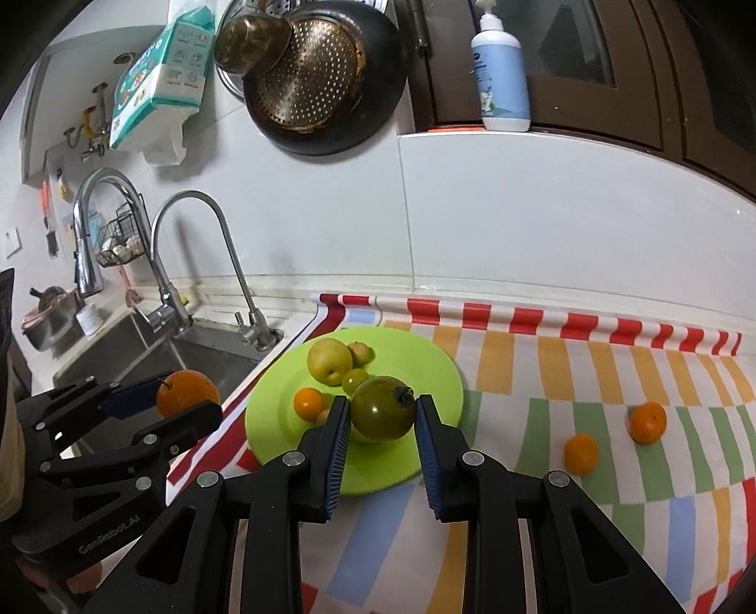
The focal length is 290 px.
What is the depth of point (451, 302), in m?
0.362
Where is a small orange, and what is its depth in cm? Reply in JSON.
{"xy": [308, 404], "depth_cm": 25.8}
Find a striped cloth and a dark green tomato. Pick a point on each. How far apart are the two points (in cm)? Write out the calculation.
Striped cloth: pixel (591, 378), depth ≈ 26.2 cm
Dark green tomato: pixel (383, 414), depth ≈ 10.6 cm
Offset in the image plane ≈ 23.6 cm
Depth offset = 26.2 - 10.6 = 15.6 cm
Straight-line distance = √(offset in the image plane² + depth offset²) = √(23.6² + 15.6²) = 28.3 cm
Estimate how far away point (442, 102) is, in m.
0.297
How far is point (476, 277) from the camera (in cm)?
35.7
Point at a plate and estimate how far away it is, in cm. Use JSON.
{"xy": [435, 373], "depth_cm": 29.3}
